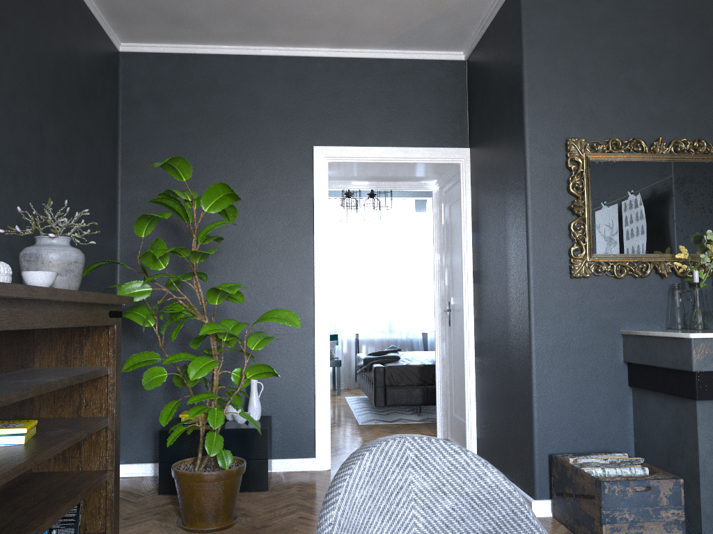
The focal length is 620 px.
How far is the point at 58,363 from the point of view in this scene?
2853 millimetres

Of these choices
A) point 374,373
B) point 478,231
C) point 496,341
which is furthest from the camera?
point 374,373

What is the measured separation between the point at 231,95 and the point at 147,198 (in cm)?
94

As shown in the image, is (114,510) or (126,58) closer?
(114,510)

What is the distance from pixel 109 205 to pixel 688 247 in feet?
11.7

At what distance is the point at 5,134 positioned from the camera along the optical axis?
2672 mm

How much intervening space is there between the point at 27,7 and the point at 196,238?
4.40 feet

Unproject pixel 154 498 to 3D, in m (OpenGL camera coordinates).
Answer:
(-1.20, -1.31, -3.65)

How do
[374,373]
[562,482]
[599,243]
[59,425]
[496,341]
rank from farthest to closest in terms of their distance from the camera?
[374,373] → [496,341] → [599,243] → [562,482] → [59,425]

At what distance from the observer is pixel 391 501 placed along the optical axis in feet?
4.09

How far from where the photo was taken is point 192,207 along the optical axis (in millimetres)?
3359

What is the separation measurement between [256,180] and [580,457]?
275 cm

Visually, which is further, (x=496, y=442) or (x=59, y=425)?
(x=496, y=442)

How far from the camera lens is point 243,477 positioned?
147 inches

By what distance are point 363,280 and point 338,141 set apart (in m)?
4.65

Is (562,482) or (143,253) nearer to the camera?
(143,253)

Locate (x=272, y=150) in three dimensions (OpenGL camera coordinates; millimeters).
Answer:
(-599, 903, -4408)

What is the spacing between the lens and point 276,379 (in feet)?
14.1

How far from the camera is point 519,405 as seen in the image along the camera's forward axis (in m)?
3.50

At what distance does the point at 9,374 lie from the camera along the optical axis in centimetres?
250

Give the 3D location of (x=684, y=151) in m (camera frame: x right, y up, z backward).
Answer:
(1.84, 0.71, -3.47)

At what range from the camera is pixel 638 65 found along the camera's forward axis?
3.47m

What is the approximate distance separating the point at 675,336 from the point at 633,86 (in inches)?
57.9
